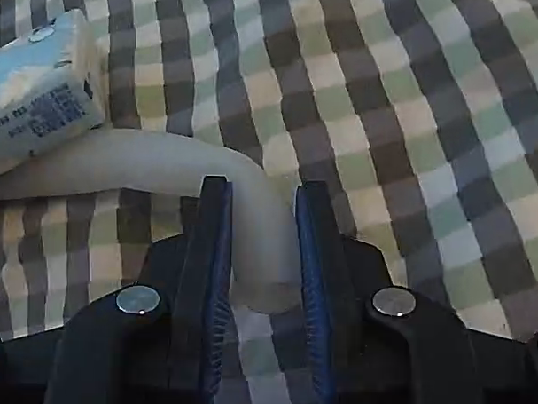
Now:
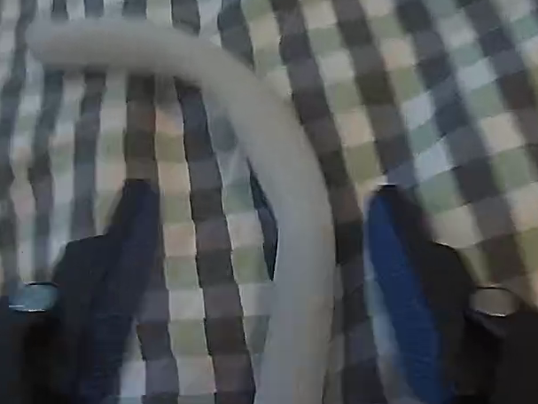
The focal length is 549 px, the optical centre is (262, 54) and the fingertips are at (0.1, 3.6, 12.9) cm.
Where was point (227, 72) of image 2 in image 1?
[225, 150]
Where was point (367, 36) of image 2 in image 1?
[380, 100]
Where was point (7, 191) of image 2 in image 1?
out of view
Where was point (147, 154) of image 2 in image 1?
[143, 239]
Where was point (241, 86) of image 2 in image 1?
[242, 167]
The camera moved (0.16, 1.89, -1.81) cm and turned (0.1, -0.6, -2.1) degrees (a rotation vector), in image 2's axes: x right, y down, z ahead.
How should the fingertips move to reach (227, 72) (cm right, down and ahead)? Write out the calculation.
Same point in image 1: (225, 150)
Lens distortion: small
Without the rotation = (225, 150) rotated by (-0.1, 0.6, 2.1) degrees = (227, 150)
Disparity in y = 150 − 72 = 78 px
Pixels from centre = 150 − 54 = 96 px
Depth = (focal length × move down − pixels from centre × move ahead) / disparity = (549 × 1.89 − 96 × (-1.81)) / 78 = (1037.61 − (-173.76)) / 78 = 1211.37 / 78 = 15.5 cm
Right of the camera = (x − centre x) × depth / focal length = (227 − 262) × 15.5 / 549 = -1.0 cm
Down from the camera = (y − centre y) × depth / focal length = (72 − 54) × 15.5 / 549 = 0.5 cm
Offset = (right, down, depth) − fingertips = (-1.0, 0.5, 15.5) − (0.1, 3.6, 12.9) = (-1.1, -3.1, 2.6) cm
Between the fingers? no
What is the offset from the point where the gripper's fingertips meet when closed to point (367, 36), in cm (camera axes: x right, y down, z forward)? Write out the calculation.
Same point in image 1: (380, 100)
Lens distortion: small
Without the rotation = (380, 100) rotated by (-0.1, 0.6, 2.1) degrees = (384, 105)
Disparity in y = 105 − 36 = 69 px
Pixels from centre = 105 − 54 = 51 px
Depth = (focal length × move down − pixels from centre × move ahead) / disparity = (549 × 1.89 − 51 × (-1.81)) / 69 = (1037.61 − (-92.31)) / 69 = 1129.92 / 69 = 16.4 cm
Right of the camera = (x − centre x) × depth / focal length = (367 − 262) × 16.4 / 549 = 3.1 cm
Down from the camera = (y − centre y) × depth / focal length = (36 − 54) × 16.4 / 549 = -0.5 cm
Offset = (right, down, depth) − fingertips = (3.1, -0.5, 16.4) − (0.1, 3.6, 12.9) = (3.0, -4.1, 3.5) cm
Between the fingers? no
